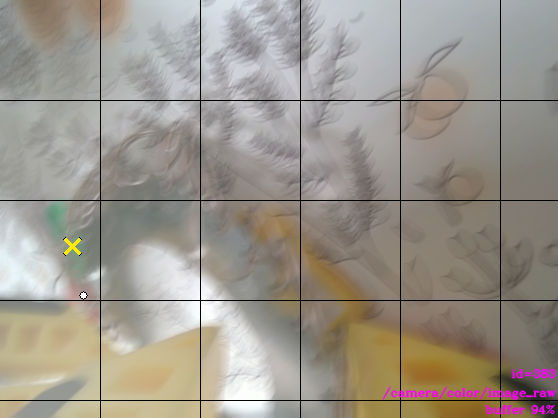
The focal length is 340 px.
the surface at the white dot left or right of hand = Left
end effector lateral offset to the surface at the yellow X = Left by 4.2 inches
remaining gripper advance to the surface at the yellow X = 3.1 inches
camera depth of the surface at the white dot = 7.4 inches
